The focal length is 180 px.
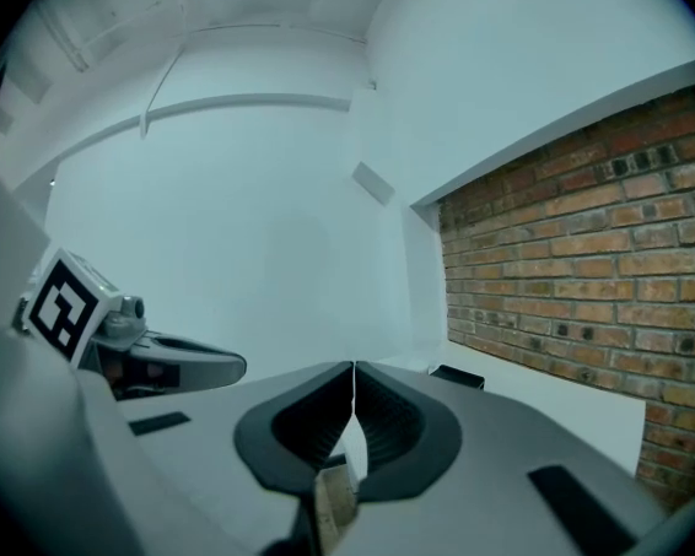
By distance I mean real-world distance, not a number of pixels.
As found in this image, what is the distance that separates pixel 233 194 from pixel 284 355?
761 millimetres

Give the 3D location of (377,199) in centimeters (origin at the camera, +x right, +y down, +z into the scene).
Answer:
(15.4, -41.1, 91.5)

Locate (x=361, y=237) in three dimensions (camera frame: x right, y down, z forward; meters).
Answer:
(0.068, -0.198, 0.890)

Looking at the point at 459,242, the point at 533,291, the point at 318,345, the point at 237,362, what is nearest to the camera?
the point at 237,362

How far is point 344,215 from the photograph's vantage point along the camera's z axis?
873 mm

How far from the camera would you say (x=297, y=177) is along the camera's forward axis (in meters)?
0.819

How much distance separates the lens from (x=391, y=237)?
887mm

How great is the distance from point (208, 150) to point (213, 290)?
0.690 m

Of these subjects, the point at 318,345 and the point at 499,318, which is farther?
the point at 318,345

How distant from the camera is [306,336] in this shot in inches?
31.84

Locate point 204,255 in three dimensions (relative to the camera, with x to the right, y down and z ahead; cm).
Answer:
(-62.5, -9.4, 70.6)

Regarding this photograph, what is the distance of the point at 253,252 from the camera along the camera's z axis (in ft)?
2.506

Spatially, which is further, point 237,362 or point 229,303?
point 229,303

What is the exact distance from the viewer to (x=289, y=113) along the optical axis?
802 mm

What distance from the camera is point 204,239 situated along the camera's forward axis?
0.705m

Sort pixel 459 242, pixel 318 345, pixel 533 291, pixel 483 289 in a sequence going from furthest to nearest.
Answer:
1. pixel 318 345
2. pixel 459 242
3. pixel 483 289
4. pixel 533 291

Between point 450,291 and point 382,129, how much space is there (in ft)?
2.901

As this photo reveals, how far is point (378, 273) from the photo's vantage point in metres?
0.903

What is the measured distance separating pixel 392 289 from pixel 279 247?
571mm

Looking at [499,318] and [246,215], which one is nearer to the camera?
[499,318]

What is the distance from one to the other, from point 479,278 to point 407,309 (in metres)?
0.336

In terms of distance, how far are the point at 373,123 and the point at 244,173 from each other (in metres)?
0.689

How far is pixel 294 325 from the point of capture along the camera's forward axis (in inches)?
31.40
